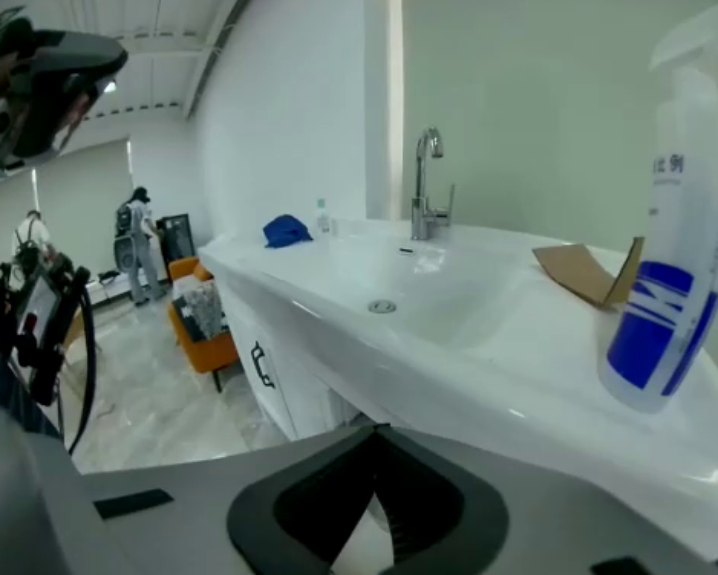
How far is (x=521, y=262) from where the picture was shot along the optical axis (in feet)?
1.261

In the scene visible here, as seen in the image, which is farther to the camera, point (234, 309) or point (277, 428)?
point (277, 428)

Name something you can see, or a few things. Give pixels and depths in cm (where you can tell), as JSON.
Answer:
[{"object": "spray bottle", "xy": [672, 272]}, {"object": "faucet", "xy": [424, 185], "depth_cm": 54.1}]

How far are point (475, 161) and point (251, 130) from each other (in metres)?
1.458

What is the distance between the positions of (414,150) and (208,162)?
2.836 meters

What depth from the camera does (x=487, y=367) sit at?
0.105m

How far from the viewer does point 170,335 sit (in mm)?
1721

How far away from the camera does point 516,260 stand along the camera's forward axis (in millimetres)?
393

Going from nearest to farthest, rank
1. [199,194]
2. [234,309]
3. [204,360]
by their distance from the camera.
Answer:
1. [234,309]
2. [204,360]
3. [199,194]

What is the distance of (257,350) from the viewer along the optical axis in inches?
21.02

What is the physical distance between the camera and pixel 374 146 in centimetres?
74.7

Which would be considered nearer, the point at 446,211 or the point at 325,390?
the point at 325,390

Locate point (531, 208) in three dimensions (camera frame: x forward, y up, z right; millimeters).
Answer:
(540, 237, 484)

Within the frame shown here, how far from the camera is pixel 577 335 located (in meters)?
0.153

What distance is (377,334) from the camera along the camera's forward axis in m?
0.142

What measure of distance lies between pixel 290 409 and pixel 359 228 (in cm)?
60.3

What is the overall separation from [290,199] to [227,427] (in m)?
1.178

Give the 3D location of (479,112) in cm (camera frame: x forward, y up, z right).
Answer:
(56.4, 54.7, 35.3)
